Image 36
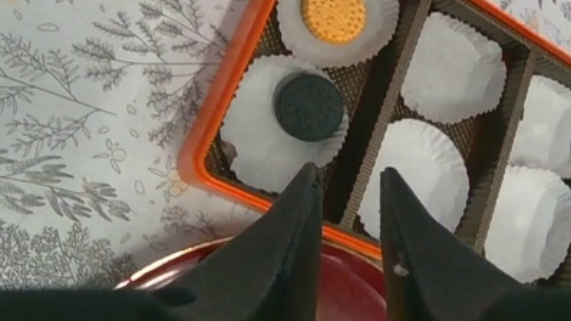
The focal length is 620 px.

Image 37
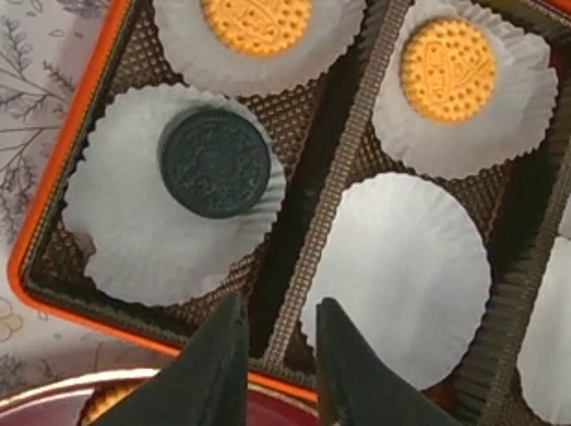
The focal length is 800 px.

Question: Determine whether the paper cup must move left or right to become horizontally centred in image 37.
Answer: right

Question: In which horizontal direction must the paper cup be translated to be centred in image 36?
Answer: left

